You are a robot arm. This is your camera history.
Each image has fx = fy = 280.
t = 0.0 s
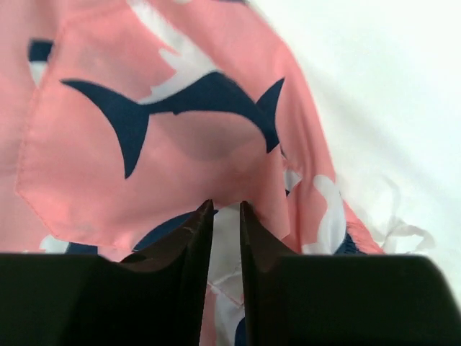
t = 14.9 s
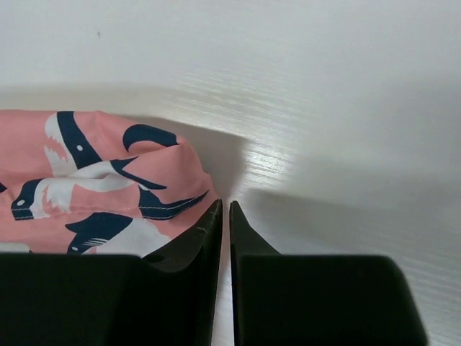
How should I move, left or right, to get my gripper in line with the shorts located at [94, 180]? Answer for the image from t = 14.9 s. I'm going with left.
